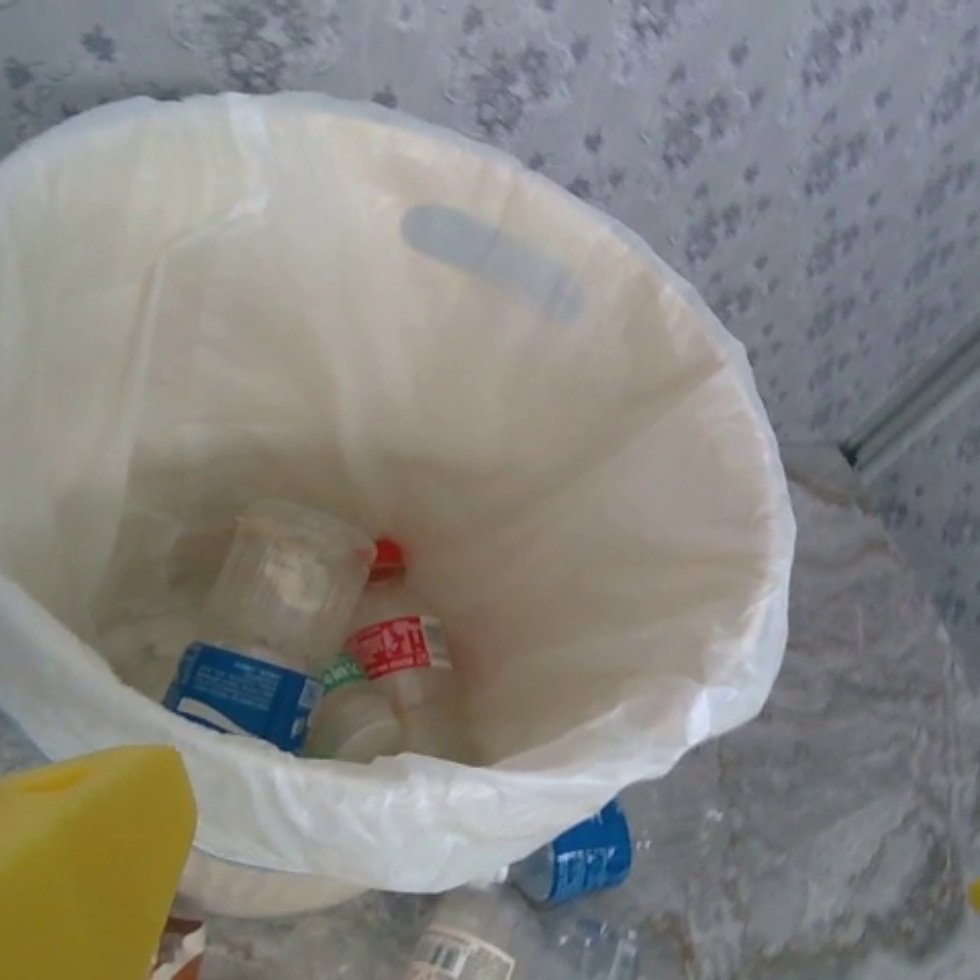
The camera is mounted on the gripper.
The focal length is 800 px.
Query: In a per-half count of items, which half's total, right or left, does the blue label near (248, 693) add to?
Result: Left.
Query: If the blue label near (248, 693) stays put and the red label near (397, 646) is nudged sideways toward it, is the red label near (397, 646) nudged left or right?
Result: Left.
